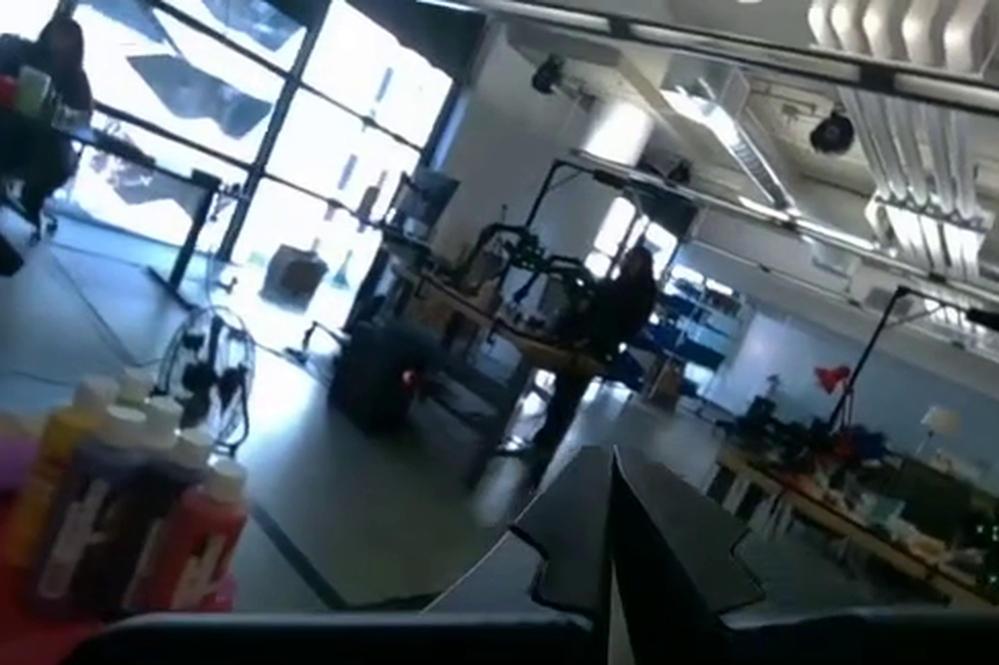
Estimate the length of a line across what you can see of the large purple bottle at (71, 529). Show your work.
Actual span ≈ 16.1 cm
Edges: (34, 605), (131, 409)
Span in the image = √((131 - 34)² + (605 - 409)²) = 219 px
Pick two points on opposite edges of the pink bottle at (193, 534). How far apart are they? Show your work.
Actual span ≈ 4.8 cm
Edges: (170, 526), (233, 550)
Span in the image = √((233 - 170)² + (550 - 526)²) = 67 px
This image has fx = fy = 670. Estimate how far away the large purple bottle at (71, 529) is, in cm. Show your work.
Distance = focal length × actual span / span in the image = 670 × 16.1 / 219 = 49.3 cm
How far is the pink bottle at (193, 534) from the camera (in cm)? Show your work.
Distance = focal length × actual span / span in the image = 670 × 4.8 / 67 = 48.0 cm
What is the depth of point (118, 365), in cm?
288.0
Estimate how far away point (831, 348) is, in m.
5.183
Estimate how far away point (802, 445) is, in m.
2.943
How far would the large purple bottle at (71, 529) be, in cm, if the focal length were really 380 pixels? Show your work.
Distance = focal length × actual span / span in the image = 380 × 16.1 / 219 = 27.9 cm
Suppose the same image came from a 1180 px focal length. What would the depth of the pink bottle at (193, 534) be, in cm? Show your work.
Distance = focal length × actual span / span in the image = 1180 × 4.8 / 67 = 84.5 cm
